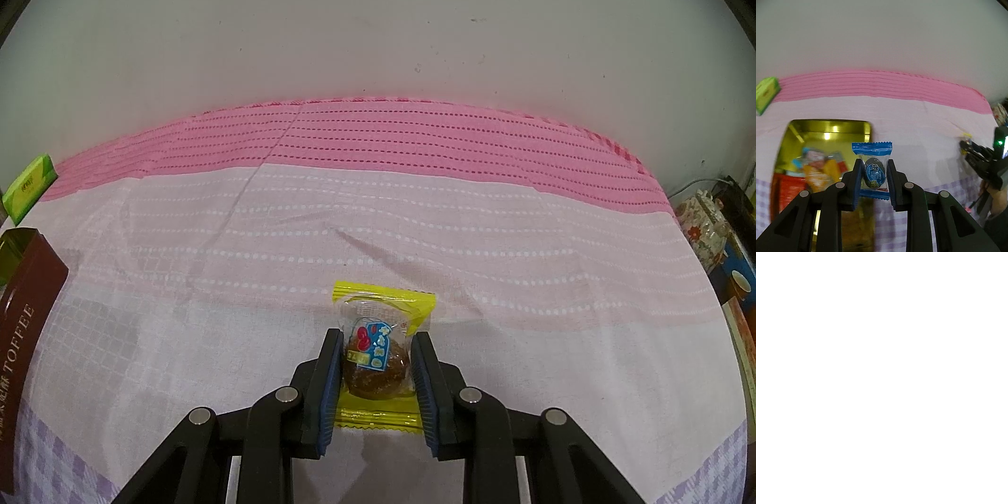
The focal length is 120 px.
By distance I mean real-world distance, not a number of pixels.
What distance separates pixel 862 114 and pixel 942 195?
26.6 cm

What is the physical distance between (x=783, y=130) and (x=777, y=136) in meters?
0.023

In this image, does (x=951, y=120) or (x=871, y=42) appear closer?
(x=871, y=42)

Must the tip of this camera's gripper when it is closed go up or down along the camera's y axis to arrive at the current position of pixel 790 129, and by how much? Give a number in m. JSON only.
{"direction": "up", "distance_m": 0.036}

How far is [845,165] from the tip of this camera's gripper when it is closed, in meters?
0.083

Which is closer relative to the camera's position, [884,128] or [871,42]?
[884,128]

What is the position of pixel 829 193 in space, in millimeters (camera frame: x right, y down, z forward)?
(-34, 44, 64)

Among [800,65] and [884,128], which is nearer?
[884,128]

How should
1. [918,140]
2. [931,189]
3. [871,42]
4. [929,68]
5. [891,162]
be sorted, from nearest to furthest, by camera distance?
[891,162] → [931,189] → [918,140] → [871,42] → [929,68]

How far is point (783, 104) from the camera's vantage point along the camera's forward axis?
0.903 feet

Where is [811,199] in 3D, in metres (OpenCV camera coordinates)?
(-0.047, 0.050, 0.059)

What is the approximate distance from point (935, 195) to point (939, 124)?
299 mm

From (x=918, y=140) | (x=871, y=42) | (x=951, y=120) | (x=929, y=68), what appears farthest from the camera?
(x=929, y=68)

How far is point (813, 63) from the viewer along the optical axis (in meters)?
0.336

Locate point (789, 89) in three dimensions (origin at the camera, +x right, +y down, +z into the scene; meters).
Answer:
(-0.324, -0.137, 0.315)

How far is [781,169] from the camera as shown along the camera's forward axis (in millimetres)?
153

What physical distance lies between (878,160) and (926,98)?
341 mm

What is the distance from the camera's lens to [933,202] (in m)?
0.063

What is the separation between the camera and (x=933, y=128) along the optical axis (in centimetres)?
31.6

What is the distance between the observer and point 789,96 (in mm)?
295

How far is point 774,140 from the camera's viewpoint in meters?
0.208

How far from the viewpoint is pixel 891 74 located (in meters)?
0.418

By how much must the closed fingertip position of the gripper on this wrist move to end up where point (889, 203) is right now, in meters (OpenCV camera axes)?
(0.026, 0.105, 0.063)

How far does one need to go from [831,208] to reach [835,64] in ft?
1.409

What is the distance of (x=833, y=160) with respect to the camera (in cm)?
18.0

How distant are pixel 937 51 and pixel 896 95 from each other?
0.242 m

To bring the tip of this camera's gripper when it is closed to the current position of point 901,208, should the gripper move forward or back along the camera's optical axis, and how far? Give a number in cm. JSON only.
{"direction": "back", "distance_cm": 6.5}
